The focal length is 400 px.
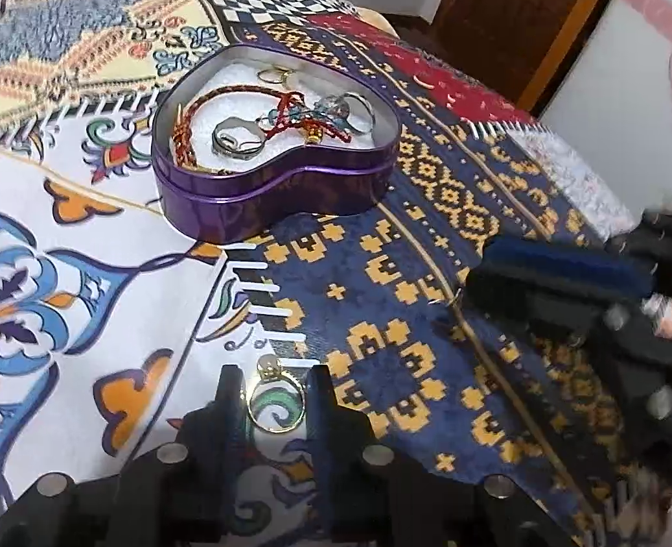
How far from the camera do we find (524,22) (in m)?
1.386

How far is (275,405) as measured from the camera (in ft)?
0.391

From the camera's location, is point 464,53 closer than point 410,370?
No

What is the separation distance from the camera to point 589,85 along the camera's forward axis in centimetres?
86.2

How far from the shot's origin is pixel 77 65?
0.565 ft

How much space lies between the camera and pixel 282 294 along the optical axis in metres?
0.140

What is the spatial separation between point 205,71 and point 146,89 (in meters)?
0.051

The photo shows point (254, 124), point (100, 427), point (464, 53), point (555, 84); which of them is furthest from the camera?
point (464, 53)

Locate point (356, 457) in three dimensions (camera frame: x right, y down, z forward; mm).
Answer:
(5, 40, 81)

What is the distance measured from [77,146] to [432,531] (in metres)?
0.200

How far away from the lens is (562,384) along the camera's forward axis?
0.471 feet

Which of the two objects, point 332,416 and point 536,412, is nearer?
point 332,416

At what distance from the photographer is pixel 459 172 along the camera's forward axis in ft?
0.641

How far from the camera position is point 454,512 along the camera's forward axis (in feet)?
0.218

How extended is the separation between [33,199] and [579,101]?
1.231 m

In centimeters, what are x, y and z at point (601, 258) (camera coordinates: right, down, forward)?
(8.2, -0.5, 10.2)

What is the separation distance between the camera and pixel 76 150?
6.01 inches

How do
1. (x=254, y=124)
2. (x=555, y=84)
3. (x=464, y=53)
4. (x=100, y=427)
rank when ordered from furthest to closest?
(x=464, y=53) → (x=555, y=84) → (x=254, y=124) → (x=100, y=427)

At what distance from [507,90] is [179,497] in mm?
1973

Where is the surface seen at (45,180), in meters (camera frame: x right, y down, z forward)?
(-0.127, -0.043, 0.139)

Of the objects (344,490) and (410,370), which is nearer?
(344,490)

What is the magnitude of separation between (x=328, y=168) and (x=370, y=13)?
18.09 inches

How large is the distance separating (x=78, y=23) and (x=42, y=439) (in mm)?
262
